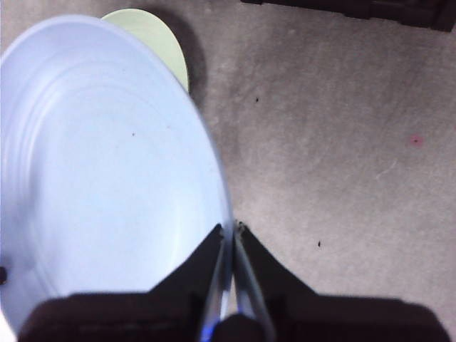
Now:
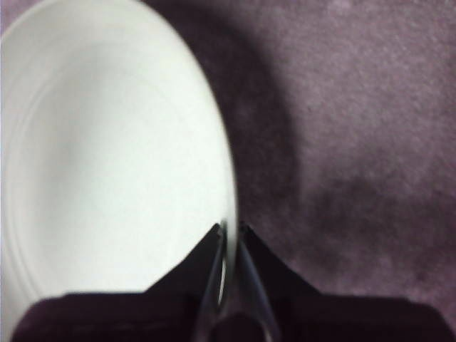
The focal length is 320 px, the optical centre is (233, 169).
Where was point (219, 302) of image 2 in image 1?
on the gripper
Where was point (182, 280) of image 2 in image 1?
on the gripper
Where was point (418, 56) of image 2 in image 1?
[231, 26]
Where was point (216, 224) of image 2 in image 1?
on the gripper
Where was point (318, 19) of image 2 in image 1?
[202, 17]
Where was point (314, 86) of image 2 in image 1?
[204, 40]
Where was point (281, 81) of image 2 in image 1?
[194, 40]
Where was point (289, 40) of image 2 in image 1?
[194, 25]
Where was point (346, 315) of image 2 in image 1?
on the gripper
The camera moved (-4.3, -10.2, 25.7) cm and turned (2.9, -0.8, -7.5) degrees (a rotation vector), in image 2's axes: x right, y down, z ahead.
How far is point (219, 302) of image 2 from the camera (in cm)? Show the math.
Match in image 1: it moves with the camera, so can't triangulate
Depth ≈ 10.8 cm
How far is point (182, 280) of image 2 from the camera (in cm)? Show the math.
Match in image 1: it moves with the camera, so can't triangulate
Depth ≈ 8.6 cm
